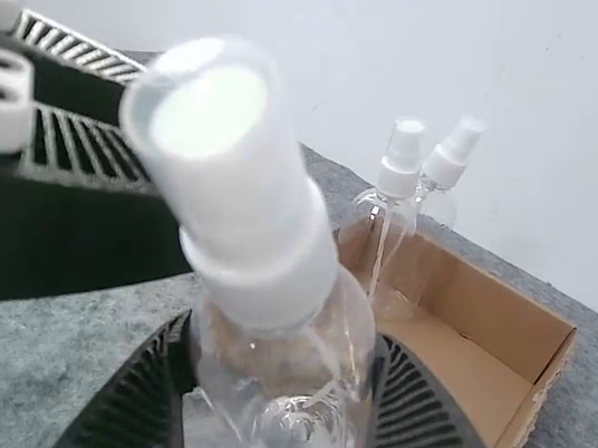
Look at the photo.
Of point (334, 402) and point (540, 33), the one in front from the camera's view is point (334, 402).
From the viewpoint of this photo, point (534, 54) is 42.9 centimetres away.
From the viewpoint of this photo, point (11, 242) is 6.8 centimetres away.
Weighing point (386, 12) against point (377, 296) for camera distance, the nearer is point (377, 296).
From the viewpoint of this photo, point (472, 99) is 47.4 centimetres away.
In the real scene, point (11, 242) and point (540, 33) are separated by 45.8 centimetres, point to point.
